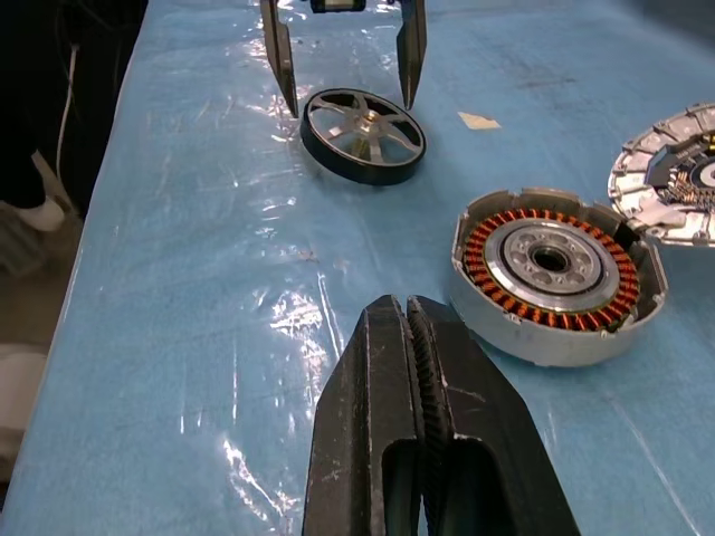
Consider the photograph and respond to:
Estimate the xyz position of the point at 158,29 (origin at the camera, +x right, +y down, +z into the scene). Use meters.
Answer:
(-0.208, -0.263, 0.475)

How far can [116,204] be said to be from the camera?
11.29 inches

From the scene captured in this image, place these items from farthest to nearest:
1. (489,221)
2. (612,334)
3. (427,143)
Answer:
(427,143)
(489,221)
(612,334)

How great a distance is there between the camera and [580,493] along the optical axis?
0.160 m

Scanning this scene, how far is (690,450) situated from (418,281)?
0.425 ft

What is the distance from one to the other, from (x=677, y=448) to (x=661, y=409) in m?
0.016

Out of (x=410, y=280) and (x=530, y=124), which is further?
(x=530, y=124)

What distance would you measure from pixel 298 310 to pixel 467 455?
16.3cm

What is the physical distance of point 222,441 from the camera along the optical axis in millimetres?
180

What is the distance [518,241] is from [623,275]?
0.046 m

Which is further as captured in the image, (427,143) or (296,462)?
(427,143)

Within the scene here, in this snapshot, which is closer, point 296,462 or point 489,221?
point 296,462

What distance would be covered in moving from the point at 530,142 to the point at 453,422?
304 mm

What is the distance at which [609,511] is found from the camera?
0.156 m

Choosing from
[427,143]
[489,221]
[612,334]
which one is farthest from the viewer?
[427,143]

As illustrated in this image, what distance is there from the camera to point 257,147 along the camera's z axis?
319mm

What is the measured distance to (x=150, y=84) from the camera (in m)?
0.394

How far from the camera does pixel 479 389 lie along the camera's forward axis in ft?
0.223

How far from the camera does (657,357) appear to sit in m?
0.195

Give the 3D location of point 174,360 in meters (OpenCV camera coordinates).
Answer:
(-0.082, 0.041, 0.207)

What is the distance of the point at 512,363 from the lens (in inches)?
7.67

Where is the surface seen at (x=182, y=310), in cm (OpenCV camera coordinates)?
(-8.6, 2.0, 22.7)

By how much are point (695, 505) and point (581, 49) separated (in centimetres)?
41.7
